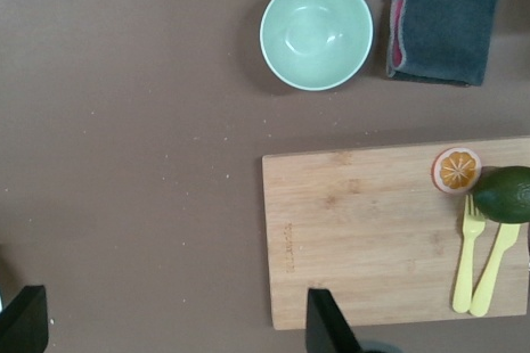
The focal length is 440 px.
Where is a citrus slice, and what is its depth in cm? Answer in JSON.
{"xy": [456, 167], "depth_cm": 52.5}
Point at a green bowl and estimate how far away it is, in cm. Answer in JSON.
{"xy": [317, 19], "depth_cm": 50.0}
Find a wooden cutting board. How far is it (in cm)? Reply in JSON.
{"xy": [360, 224], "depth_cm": 54.8}
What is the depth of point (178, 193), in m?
0.565
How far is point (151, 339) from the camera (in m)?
0.609
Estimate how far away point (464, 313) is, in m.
0.565
